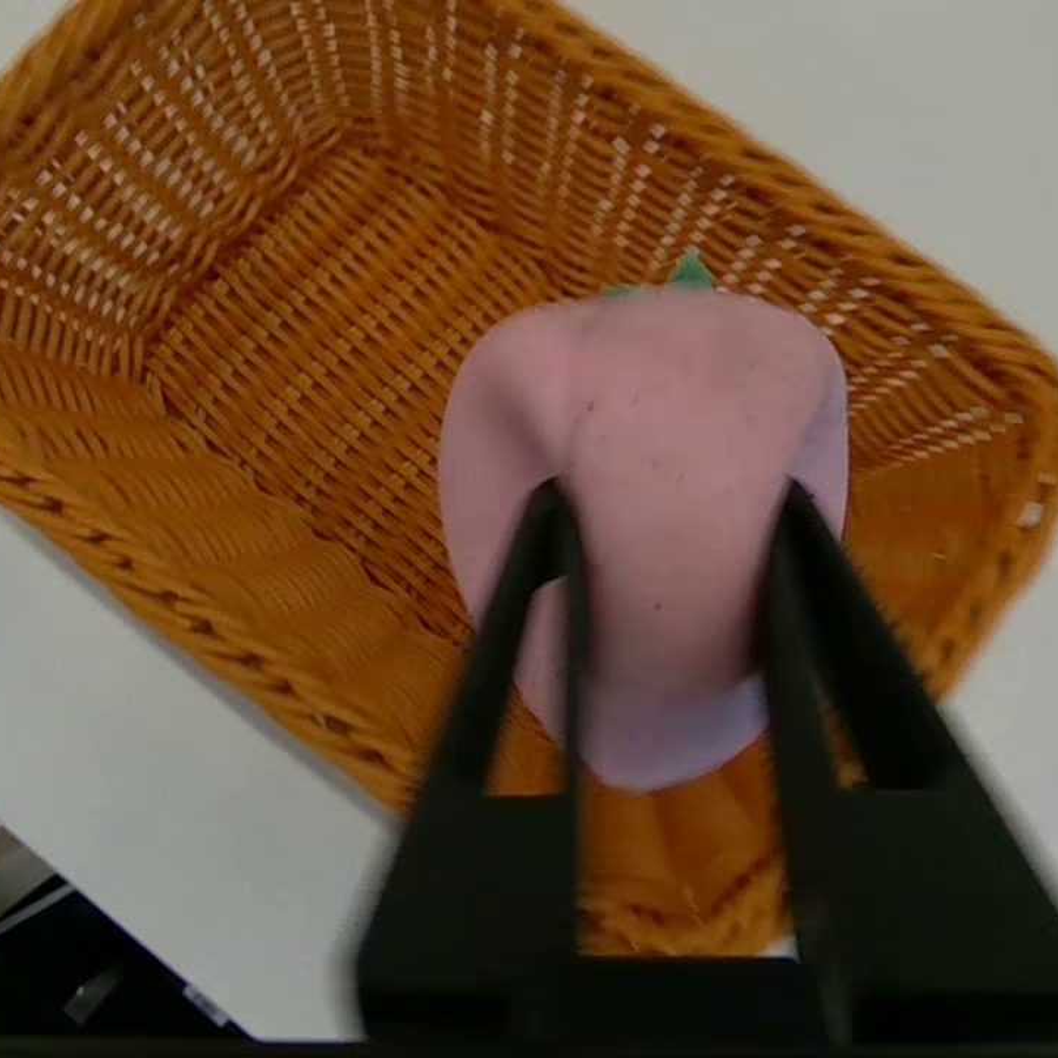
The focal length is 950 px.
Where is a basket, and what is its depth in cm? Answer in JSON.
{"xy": [181, 274], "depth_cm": 35.1}
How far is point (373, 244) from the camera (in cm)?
37.1
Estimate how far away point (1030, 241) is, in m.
0.391
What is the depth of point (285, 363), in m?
0.357
